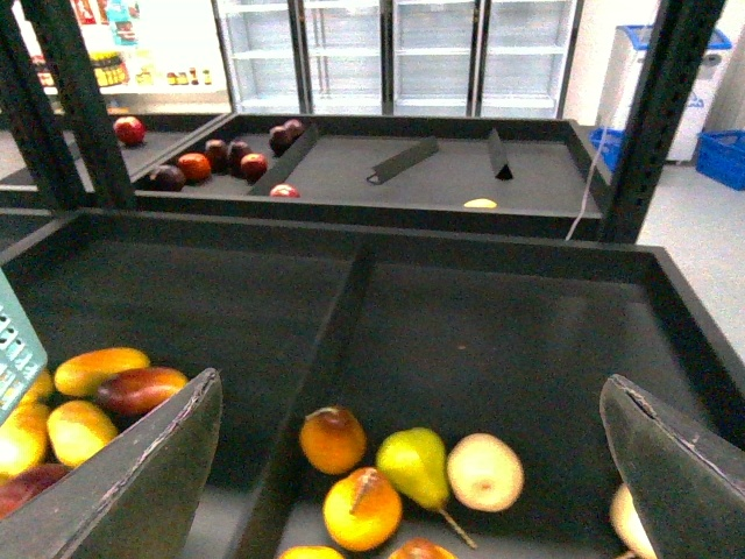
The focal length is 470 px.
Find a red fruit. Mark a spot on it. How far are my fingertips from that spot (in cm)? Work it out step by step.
Where the fingertips would meet: pixel (409, 389), depth ≈ 10.0 cm
Red fruit: pixel (254, 163), depth ≈ 130.1 cm
Ahead = object depth - fingertip depth = 130.1 - 10.0 = 120.1 cm
Right of the fingertips ≈ -34.1 cm
Down from the fingertips ≈ -36.4 cm
Total distance = sqrt(ahead^2 + right^2 + down^2) = sqrt(120.1^2 + (-34.1)^2 + (-36.4)^2) = 130.0 cm
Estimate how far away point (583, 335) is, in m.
0.754
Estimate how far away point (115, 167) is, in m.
1.021
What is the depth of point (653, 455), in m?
0.083
